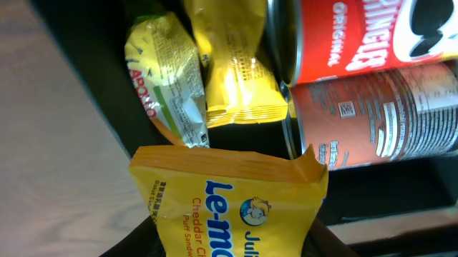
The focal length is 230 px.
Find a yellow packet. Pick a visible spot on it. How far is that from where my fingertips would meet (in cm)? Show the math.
Where the fingertips would meet: at (228, 211), depth ≈ 9.5 cm
Yellow packet: at (232, 200), depth ≈ 6.5 cm
Ahead = object depth − fingertip depth = 6.5 − 9.5 = -3.0 cm
Right of the fingertips ≈ 0.2 cm
Down from the fingertips ≈ -1.3 cm
Distance = √(ahead² + right² + down²) = √((-3.0)² + 0.2² + (-1.3)²) = 3.3 cm
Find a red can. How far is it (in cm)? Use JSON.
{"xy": [344, 38], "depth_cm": 9.8}
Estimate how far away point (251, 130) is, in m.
0.206
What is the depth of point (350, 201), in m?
0.175
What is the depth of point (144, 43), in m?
0.124
